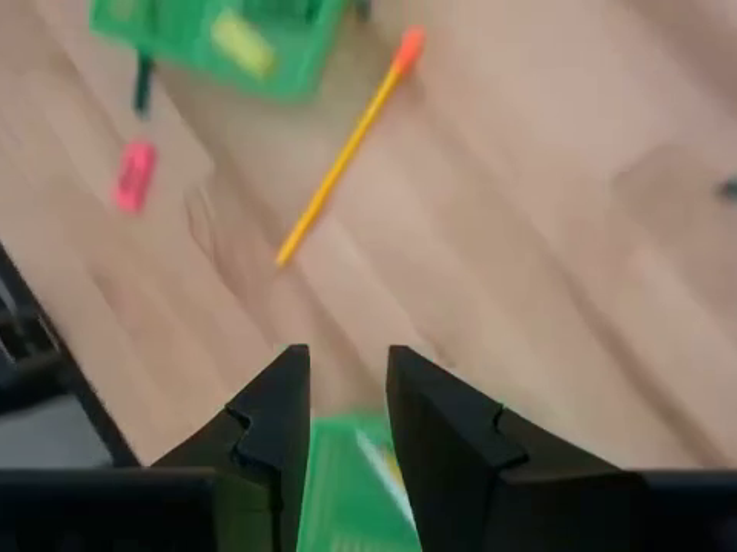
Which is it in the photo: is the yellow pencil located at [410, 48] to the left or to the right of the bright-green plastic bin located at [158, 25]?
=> right
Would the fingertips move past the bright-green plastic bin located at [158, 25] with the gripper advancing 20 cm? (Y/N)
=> N
